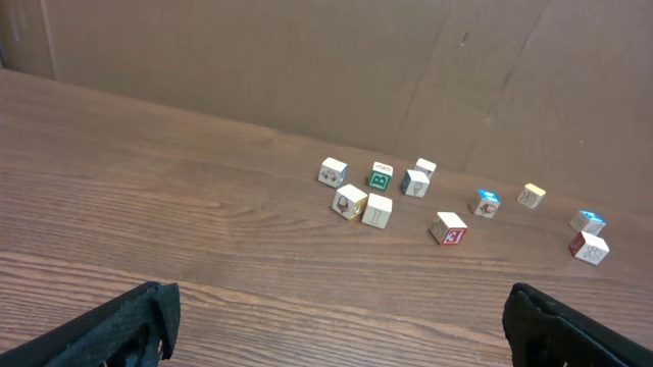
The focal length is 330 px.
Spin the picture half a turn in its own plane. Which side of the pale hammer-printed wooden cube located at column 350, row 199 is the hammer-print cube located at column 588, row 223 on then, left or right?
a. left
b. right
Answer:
a
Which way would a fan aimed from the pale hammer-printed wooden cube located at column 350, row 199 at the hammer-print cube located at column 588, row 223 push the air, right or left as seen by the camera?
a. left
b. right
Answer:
b
